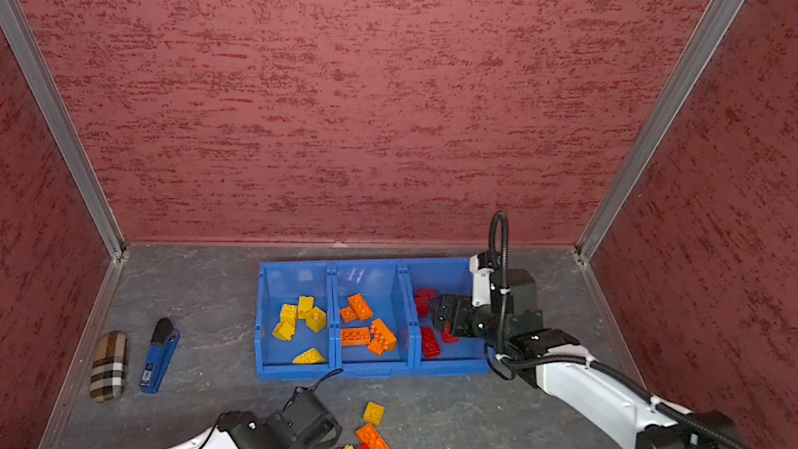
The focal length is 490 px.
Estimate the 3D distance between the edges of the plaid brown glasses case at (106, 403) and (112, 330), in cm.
16.2
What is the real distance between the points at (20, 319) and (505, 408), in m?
0.930
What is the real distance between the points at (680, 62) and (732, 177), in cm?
24.0
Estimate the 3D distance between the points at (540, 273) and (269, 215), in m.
0.673
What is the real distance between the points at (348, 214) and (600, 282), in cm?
65.3
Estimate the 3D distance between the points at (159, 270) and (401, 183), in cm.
61.3
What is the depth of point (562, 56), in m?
0.895
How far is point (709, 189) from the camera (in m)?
0.875
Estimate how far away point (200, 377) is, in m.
1.012
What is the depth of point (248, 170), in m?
1.095
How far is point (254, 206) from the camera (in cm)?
117.8
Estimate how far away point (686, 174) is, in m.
0.931
